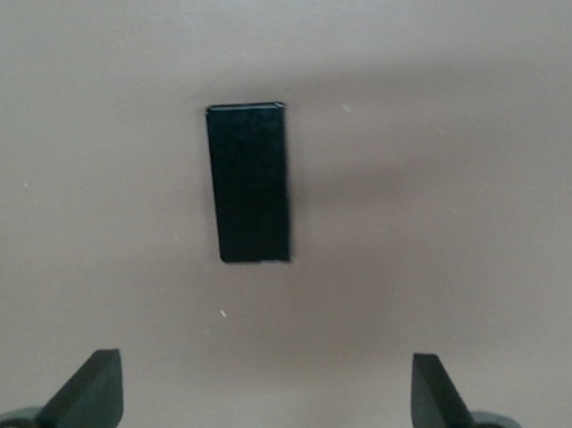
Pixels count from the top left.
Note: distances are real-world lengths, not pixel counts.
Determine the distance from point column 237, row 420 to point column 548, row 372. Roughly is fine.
about 35 centimetres
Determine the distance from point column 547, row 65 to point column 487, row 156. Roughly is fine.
about 9 centimetres
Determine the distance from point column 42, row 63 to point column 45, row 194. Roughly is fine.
about 13 centimetres
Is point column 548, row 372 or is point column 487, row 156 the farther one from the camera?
point column 548, row 372
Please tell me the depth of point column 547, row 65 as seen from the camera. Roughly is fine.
about 42 centimetres
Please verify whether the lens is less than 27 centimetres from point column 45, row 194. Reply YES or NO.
NO
